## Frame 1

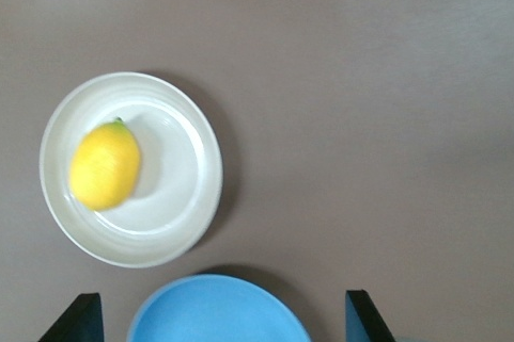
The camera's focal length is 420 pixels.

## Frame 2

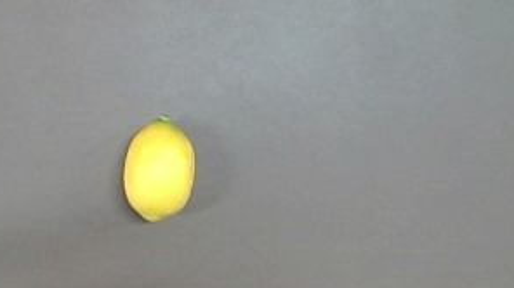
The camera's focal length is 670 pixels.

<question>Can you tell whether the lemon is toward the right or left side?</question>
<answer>Left</answer>
